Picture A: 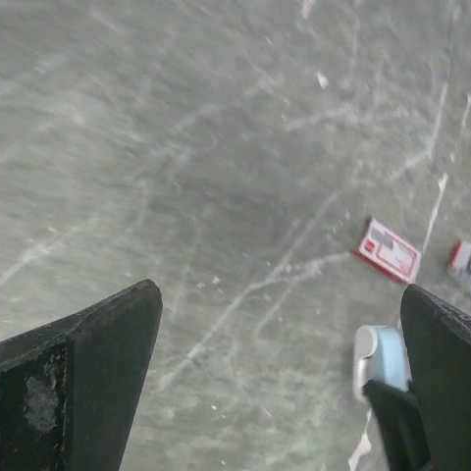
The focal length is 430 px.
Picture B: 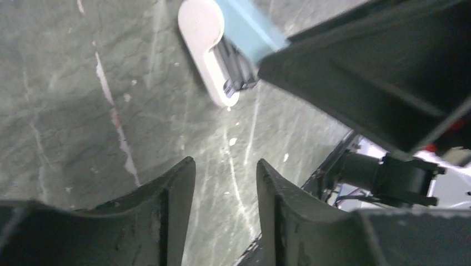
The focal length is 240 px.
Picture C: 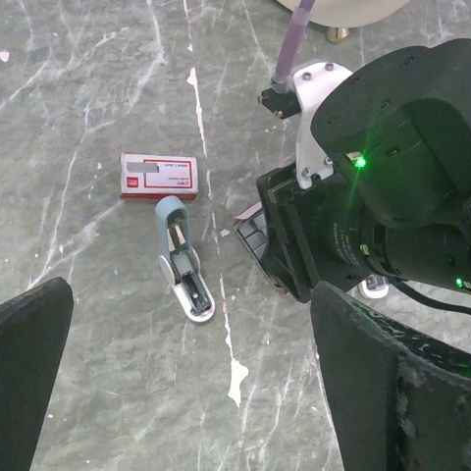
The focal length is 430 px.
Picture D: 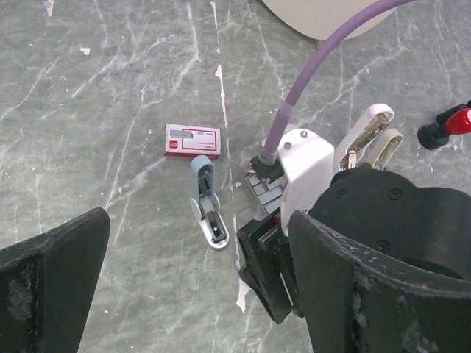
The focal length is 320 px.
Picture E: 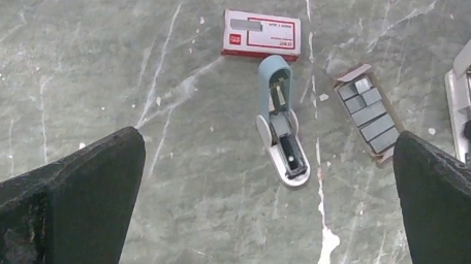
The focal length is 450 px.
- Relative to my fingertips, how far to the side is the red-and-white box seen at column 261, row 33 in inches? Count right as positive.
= -0.6
